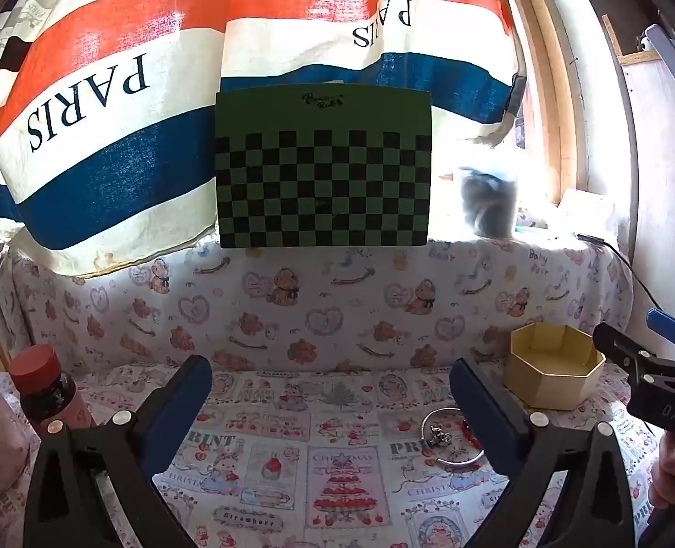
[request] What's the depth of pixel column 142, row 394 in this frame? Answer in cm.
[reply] 21.6 cm.
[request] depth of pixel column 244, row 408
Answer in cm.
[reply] 22.0 cm or so.
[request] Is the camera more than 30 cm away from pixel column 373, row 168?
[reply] No
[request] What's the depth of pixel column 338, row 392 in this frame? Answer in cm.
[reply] It's about 25.2 cm away.
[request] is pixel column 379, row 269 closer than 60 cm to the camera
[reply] Yes
